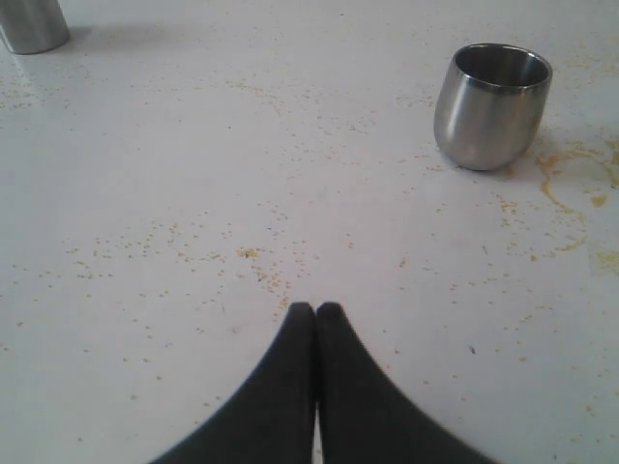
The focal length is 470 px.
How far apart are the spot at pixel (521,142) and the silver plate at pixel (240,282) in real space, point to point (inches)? I don't see any silver plate in this image.
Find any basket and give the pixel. I can't tell, because I don't see any basket.
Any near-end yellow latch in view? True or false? false
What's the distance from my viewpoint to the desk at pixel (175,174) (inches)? About 14.4 in from the camera.
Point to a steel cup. (490,105)
